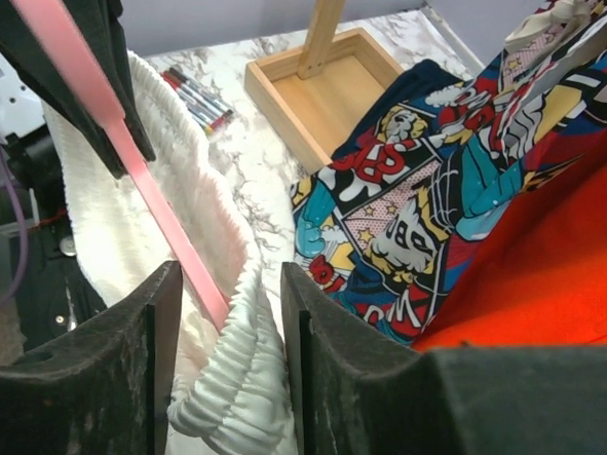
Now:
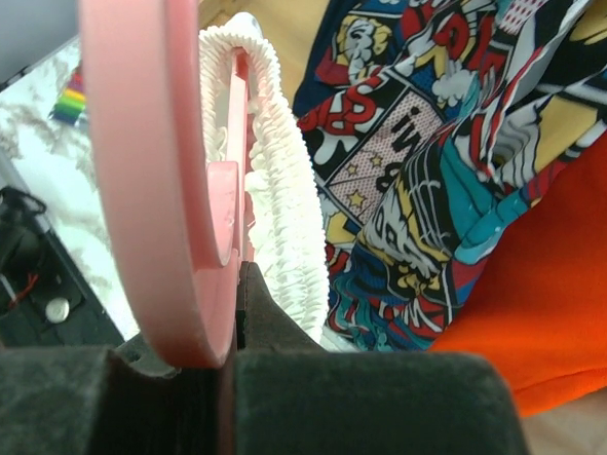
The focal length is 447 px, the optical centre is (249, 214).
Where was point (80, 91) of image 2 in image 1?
hidden
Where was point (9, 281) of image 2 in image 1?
[38, 205]
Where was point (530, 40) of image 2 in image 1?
[547, 65]
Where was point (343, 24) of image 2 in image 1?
[391, 110]
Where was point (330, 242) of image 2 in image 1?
[331, 266]
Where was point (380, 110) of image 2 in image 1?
[407, 168]
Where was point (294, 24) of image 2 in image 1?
[349, 102]
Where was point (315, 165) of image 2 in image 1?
[339, 201]
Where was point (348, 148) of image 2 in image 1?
[371, 194]
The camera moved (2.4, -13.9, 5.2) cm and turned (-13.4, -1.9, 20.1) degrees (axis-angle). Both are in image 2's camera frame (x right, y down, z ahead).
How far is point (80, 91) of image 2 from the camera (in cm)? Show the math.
Same point in image 1: hidden, so can't triangulate
Depth ≈ 62.4 cm
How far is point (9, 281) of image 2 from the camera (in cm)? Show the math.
Same point in image 1: (38, 205)
Lens distortion: small
With the camera's turn undone = (38, 205) rotated by (13.4, 1.9, -20.1) degrees = (45, 173)
Shift in y = 173 - 281 = -108 px
Pixels from centre = 173 - 214 = -41 px
Depth = (focal length × move down - pixels from centre × move ahead) / shift = (447 × (-13.9) - (-41) × 5.2) / (-108) = (-6213.3 - (-213.2)) / (-108) = -6000.1 / (-108) = 55.6 cm
